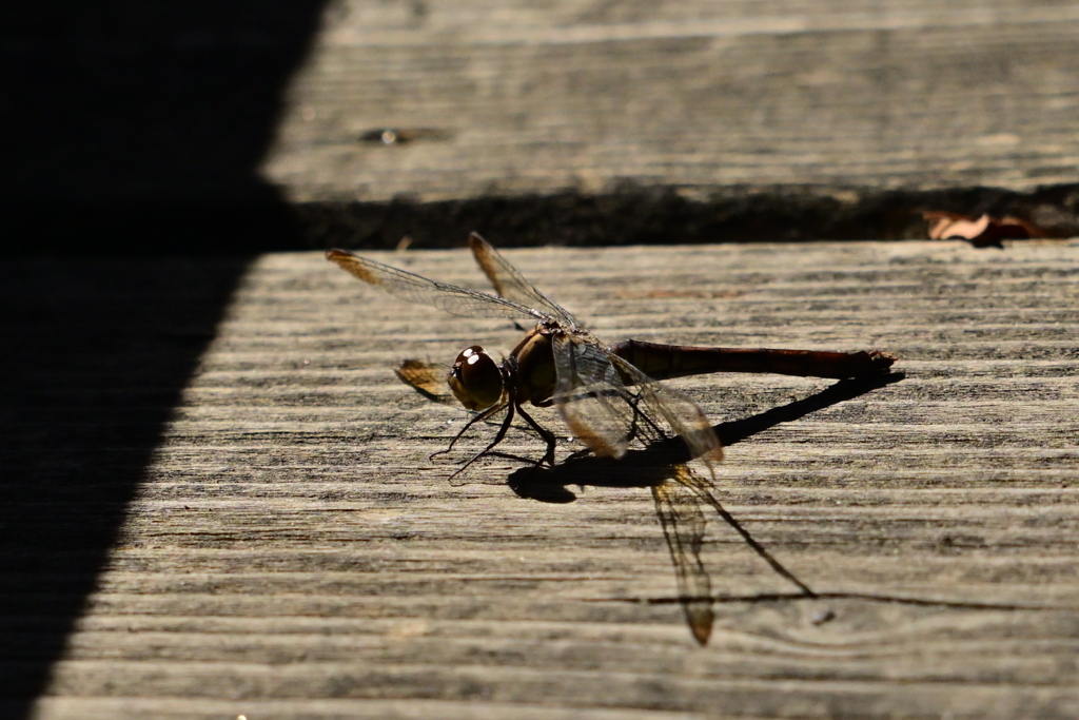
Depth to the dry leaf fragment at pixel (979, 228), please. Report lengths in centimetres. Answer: Around 12.1 centimetres.
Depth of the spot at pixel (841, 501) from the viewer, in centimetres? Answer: Roughly 9.4 centimetres.
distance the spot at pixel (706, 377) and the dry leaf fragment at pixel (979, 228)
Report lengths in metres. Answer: About 0.032 metres, straight-line.
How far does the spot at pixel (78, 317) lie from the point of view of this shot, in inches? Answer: Close to 4.7 inches.
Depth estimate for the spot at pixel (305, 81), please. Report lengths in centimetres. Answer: 15.3 centimetres or so.
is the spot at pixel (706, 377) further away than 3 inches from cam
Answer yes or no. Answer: yes
